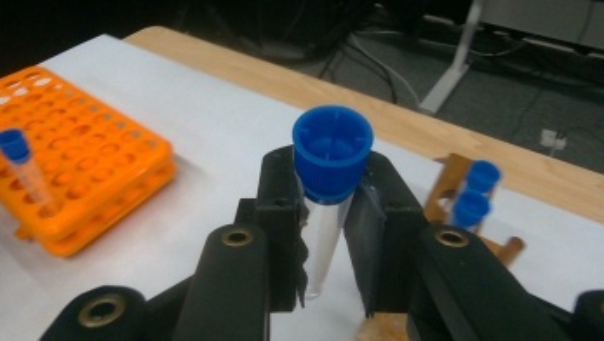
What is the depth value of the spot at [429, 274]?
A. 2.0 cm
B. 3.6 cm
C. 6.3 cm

C

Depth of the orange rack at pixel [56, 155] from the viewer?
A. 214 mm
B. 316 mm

B

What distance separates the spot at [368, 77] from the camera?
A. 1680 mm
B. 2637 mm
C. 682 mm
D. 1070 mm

A

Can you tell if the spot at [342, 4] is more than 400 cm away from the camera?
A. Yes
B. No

B

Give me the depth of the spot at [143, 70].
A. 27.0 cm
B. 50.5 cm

B

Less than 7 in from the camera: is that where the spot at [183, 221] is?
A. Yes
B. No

B

